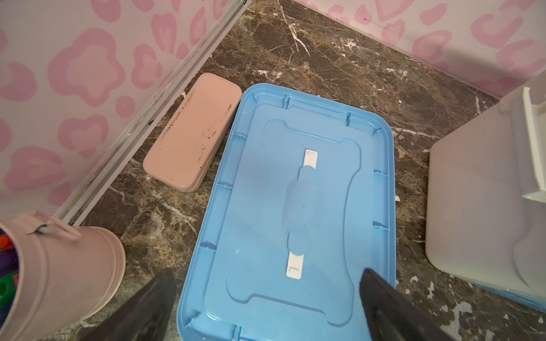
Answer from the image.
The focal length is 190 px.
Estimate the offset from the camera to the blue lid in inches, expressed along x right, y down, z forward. (1.7, 2.8, 10.0)
